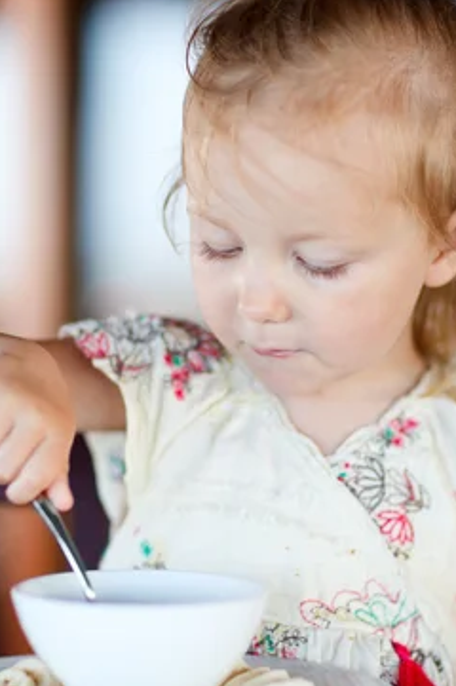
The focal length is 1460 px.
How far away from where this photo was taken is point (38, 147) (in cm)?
270

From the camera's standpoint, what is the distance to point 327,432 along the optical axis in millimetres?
1320

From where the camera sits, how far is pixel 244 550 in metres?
1.25

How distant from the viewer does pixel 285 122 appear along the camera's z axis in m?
1.12

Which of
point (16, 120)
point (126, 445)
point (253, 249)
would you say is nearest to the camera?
point (253, 249)

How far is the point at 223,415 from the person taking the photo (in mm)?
1342

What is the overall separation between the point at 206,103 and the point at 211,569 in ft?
1.29

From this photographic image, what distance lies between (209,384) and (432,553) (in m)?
0.26

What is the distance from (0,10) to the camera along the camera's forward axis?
2681 millimetres

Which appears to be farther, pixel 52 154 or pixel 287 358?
pixel 52 154

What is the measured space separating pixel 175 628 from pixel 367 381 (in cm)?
60

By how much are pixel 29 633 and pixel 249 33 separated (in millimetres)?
546

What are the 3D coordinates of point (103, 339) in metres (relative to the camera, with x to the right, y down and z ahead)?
(-0.11, 0.00, 1.34)

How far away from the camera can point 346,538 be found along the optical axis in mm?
1252

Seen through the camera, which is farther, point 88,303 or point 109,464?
point 88,303

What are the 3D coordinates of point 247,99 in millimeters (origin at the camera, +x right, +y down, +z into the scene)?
(16, -187, 1134)

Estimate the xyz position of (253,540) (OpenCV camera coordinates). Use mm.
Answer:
(22, 171, 1255)

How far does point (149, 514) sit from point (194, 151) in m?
0.33

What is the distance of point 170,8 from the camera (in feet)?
8.93

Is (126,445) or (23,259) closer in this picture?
(126,445)

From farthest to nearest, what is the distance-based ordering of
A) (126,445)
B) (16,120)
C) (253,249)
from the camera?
(16,120) > (126,445) > (253,249)

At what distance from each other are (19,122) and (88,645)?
78.8 inches

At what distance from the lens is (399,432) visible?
132 centimetres
